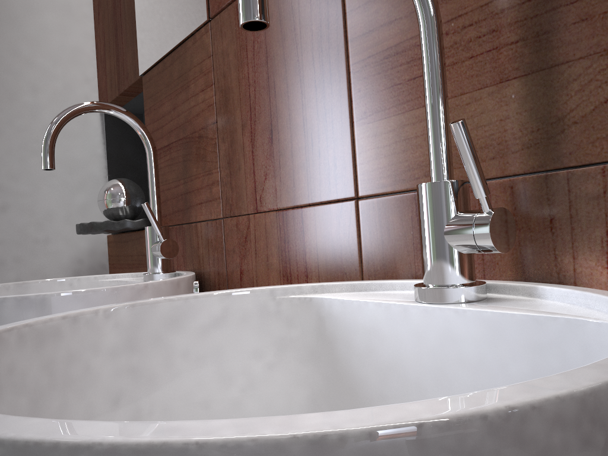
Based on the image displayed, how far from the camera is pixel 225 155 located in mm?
822

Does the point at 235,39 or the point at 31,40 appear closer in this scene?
the point at 235,39

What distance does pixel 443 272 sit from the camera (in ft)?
1.35

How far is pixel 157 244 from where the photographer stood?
90 cm

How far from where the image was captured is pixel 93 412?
16.8 inches

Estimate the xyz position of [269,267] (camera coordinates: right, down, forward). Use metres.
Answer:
(-0.05, 0.05, 0.73)

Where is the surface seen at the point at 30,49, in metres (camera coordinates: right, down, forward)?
(-0.65, -0.43, 1.26)

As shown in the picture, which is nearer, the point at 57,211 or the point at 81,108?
the point at 81,108

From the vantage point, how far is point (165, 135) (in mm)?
1010

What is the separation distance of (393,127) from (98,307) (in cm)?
33

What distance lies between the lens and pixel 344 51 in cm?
59

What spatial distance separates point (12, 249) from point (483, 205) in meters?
1.16

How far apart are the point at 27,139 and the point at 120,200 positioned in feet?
1.00

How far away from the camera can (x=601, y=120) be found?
37cm

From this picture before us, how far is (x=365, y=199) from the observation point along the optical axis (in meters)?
0.57

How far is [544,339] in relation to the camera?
331mm

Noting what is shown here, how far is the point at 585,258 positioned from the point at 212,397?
35 centimetres

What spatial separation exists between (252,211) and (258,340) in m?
0.28

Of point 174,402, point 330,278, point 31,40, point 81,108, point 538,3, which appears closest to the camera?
point 538,3

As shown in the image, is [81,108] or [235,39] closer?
[235,39]

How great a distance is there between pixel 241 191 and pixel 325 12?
29 centimetres

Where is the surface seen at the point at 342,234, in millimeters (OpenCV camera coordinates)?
(44, 8, 606)

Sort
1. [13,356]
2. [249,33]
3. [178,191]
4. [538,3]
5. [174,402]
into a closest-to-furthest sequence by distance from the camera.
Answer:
[13,356]
[538,3]
[174,402]
[249,33]
[178,191]
